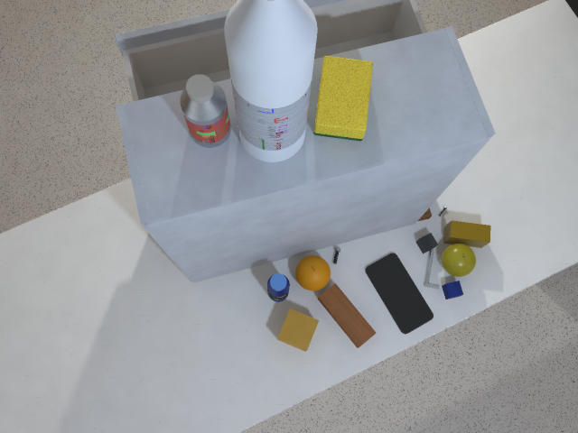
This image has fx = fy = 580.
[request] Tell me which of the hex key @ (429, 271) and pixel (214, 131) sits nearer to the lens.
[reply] pixel (214, 131)
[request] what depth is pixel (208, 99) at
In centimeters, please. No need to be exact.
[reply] 66
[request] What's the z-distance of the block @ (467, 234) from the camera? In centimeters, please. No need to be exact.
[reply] 114
